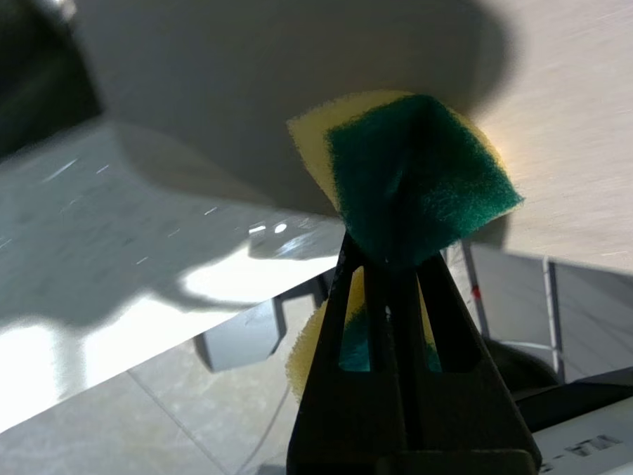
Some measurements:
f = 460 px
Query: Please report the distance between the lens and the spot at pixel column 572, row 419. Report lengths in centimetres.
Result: 30.4 cm
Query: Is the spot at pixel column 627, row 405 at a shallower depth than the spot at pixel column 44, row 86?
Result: no
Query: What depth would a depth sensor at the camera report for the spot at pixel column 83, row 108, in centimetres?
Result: 16.7 cm
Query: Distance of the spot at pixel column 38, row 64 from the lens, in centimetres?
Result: 16.2 cm
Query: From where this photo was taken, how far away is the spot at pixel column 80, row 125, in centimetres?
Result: 16.7 cm
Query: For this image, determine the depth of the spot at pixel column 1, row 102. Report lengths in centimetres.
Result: 16.1 cm
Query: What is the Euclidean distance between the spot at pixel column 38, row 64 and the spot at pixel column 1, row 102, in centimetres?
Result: 1.8 cm
